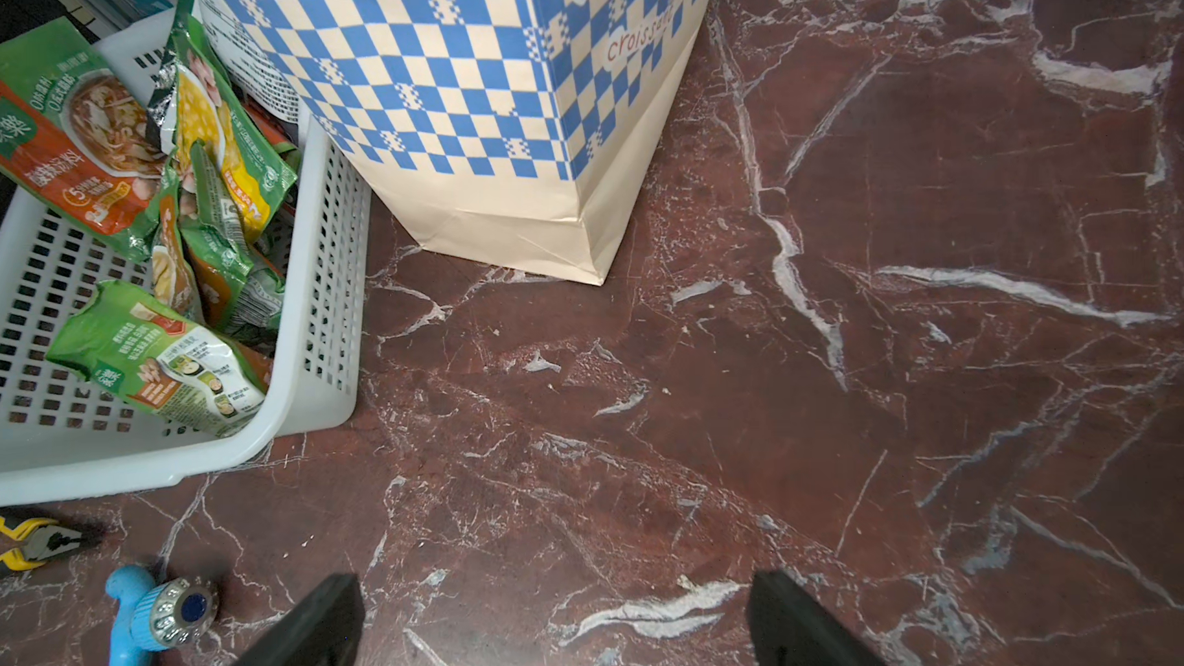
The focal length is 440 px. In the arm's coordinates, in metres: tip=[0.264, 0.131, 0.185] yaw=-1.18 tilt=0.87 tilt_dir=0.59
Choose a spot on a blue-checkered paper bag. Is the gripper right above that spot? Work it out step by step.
Blue-checkered paper bag: at (486, 82)
Spot straight below the gripper: (622, 557)
Offset right in the image ≈ -0.033 m
Offset up in the image ≈ 0.170 m
Image right, in the arm's axes = (cos(yaw), sin(yaw)) = (cos(-1.18), sin(-1.18)) = (0.381, -0.925)
Image up, in the arm's axes = (-sin(yaw), cos(yaw)) = (0.925, 0.381)
Move = offset right × image right + offset up × image up = -0.033 × (0.381, -0.925) + 0.170 × (0.925, 0.381) = (0.145, 0.095) m
New position = tip + move = (0.264, 0.131) + (0.145, 0.095) = (0.409, 0.226) m
Length of the move = √(0.145² + 0.095²) = 0.173 m
Lined up (within 0.02 m)? 0.173 ≥ 0.02, so no
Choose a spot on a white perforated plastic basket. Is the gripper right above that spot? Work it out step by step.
White perforated plastic basket: at (37, 438)
Spot straight below the gripper: (622, 557)
Offset right in the image ≈ -0.392 m
Offset up in the image ≈ 0.064 m
Image right, in the arm's axes = (cos(yaw), sin(yaw)) = (cos(-1.18), sin(-1.18)) = (0.381, -0.925)
Image up, in the arm's axes = (-sin(yaw), cos(yaw)) = (0.925, 0.381)
Move = offset right × image right + offset up × image up = -0.392 × (0.381, -0.925) + 0.064 × (0.925, 0.381) = (-0.090, 0.387) m
New position = tip + move = (0.264, 0.131) + (-0.090, 0.387) = (0.174, 0.518) m
Length of the move = √((-0.090)² + 0.387²) = 0.397 m
Lined up (within 0.02 m)? 0.397 ≥ 0.02, so no
